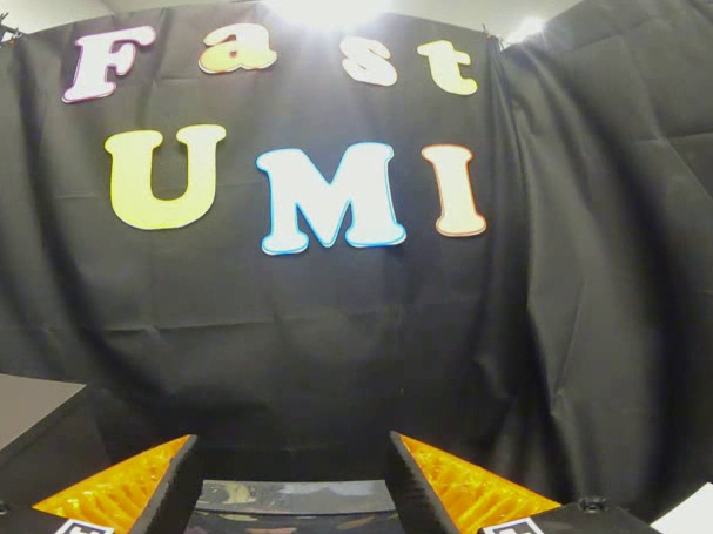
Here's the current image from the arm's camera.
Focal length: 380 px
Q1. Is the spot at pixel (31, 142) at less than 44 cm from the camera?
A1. nope

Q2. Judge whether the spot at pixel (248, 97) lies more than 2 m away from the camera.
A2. nope

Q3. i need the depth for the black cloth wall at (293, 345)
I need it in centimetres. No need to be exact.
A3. 90 cm

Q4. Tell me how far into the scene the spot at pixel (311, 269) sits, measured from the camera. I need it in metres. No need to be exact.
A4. 0.93 m

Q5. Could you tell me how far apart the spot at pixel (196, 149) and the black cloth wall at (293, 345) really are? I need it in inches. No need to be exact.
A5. 25 in

